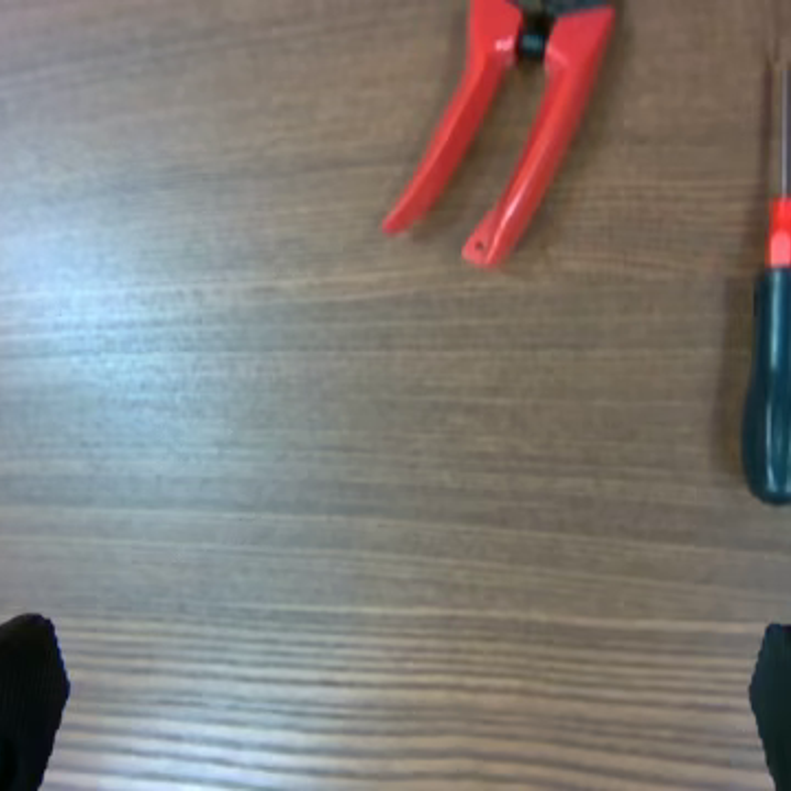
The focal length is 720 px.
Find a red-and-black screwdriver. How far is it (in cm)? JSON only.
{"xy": [781, 403], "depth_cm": 22.4}
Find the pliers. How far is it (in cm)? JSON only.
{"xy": [552, 31], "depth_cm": 24.8}
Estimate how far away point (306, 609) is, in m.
0.278
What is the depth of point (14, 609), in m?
0.308
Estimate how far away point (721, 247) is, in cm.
24.6
